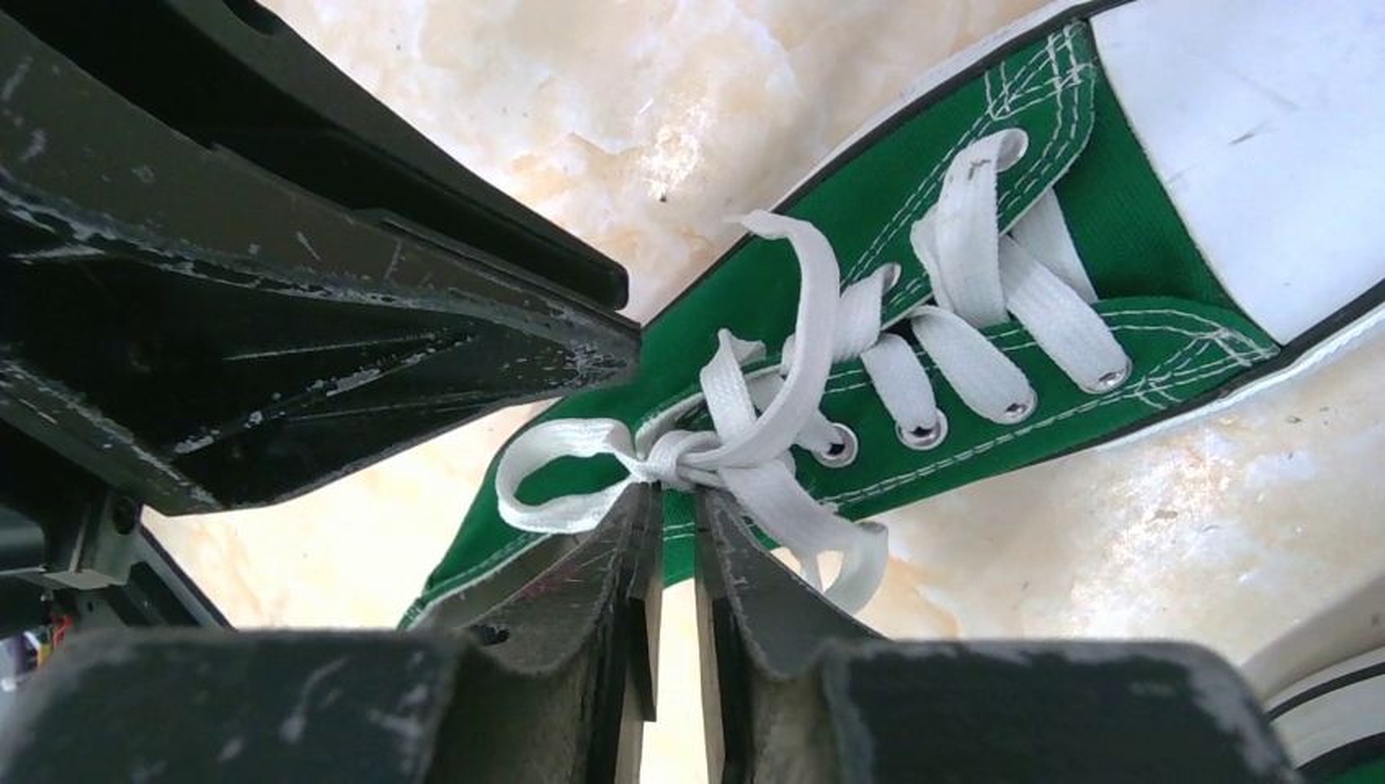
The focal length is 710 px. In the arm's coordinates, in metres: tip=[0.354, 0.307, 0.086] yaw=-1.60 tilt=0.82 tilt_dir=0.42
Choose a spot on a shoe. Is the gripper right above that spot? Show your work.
Shoe: at (1075, 253)
Where the gripper would land: (675, 493)
Offset right in the image ~ 0.073 m
Offset up in the image ~ 0.049 m
Image right, in the arm's axes = (cos(yaw), sin(yaw)) = (cos(-1.60), sin(-1.60)) = (-0.029, -1.000)
Image up, in the arm's axes = (-sin(yaw), cos(yaw)) = (1.000, -0.029)
Move = offset right * image right + offset up * image up = 0.073 * (-0.029, -1.000) + 0.049 * (1.000, -0.029) = (0.047, -0.074) m
Target = tip + move = (0.354, 0.307) + (0.047, -0.074) = (0.401, 0.233) m
Length of the move = sqrt(0.047**2 + (-0.074)**2) = 0.088 m
Lined up (within 0.02 m)? 0.088 >= 0.02, so no
